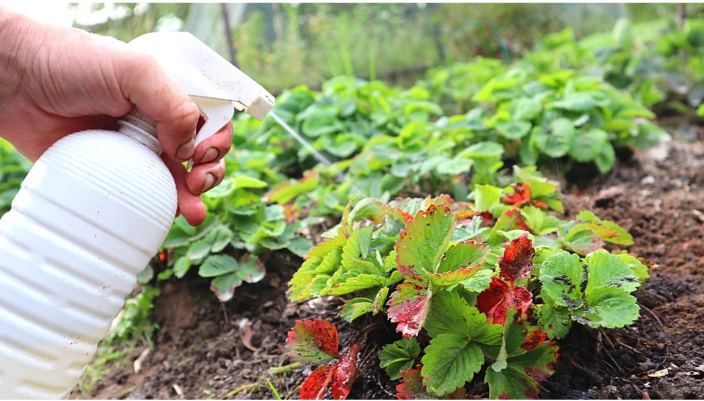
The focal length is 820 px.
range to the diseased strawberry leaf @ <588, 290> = 719 millimetres
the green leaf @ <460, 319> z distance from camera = 707 millimetres
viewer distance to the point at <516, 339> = 707 millimetres
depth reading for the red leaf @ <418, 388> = 712 millimetres
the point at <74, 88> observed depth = 744 millimetres
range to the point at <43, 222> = 676 millimetres
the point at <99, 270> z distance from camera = 684 millimetres
